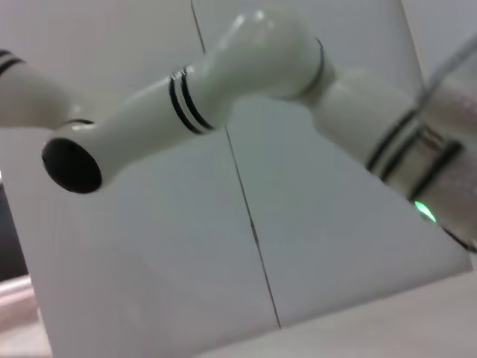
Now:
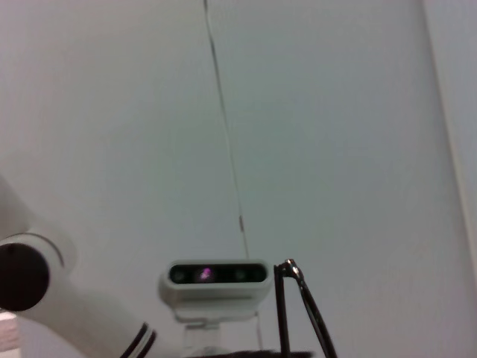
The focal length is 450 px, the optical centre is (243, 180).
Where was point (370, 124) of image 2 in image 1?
[343, 58]
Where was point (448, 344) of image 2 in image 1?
[430, 253]
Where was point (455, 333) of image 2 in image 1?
[436, 243]
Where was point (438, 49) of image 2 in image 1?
out of view
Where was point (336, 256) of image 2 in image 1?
[323, 186]
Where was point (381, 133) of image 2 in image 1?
[355, 66]
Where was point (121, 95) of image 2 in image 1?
[101, 49]
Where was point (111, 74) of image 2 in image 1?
[89, 29]
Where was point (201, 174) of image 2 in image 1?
hidden
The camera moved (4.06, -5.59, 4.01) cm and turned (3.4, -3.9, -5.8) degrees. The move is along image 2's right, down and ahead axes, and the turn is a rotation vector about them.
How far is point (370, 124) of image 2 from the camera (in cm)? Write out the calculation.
In image 1: (343, 58)
Lens distortion: small
Corrected for the turn = (343, 58) rotated by (-3.4, 3.9, 5.8) degrees = (385, 97)
Parallax in y = 97 - 124 = -27 px
Pixels from centre = 97 - 180 = -83 px
Depth = (focal length * move down - pixels from centre * move ahead) / parallax = (450 * (-5.59) - (-83) * 4.01) / (-27) = (-2515.5 - (-332.83)) / (-27) = -2182.67 / (-27) = 80.8 cm
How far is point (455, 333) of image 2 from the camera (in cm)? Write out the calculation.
In image 1: (436, 243)
Lens distortion: small
Corrected for the turn = (436, 243) rotated by (-3.4, 3.9, 5.8) degrees = (467, 295)
Parallax in y = 295 - 333 = -38 px
Pixels from centre = 295 - 180 = 115 px
Depth = (focal length * move down - pixels from centre * move ahead) / parallax = (450 * (-5.59) - 115 * 4.01) / (-38) = (-2515.5 - 461.15) / (-38) = -2976.65 / (-38) = 78.3 cm
